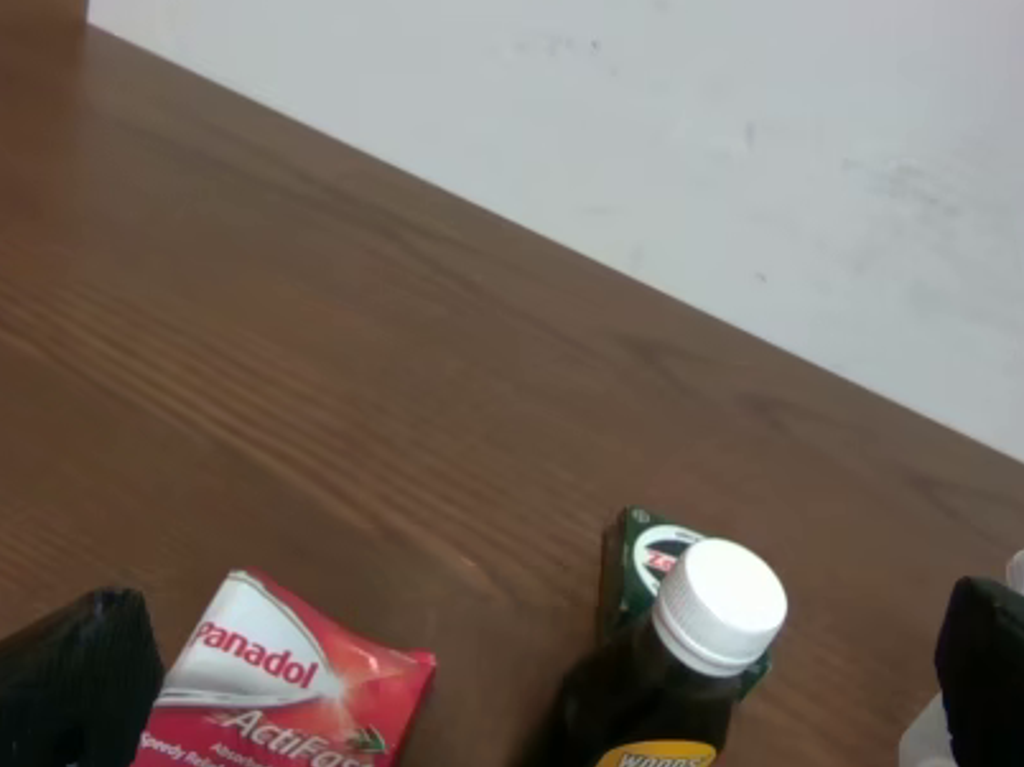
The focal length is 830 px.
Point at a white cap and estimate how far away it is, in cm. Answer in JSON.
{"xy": [722, 602], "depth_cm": 20.4}
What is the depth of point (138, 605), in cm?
9.5
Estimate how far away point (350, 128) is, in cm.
64.4
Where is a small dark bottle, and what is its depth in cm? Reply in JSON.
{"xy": [632, 730], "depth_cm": 21.7}
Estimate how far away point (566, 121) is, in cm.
59.2
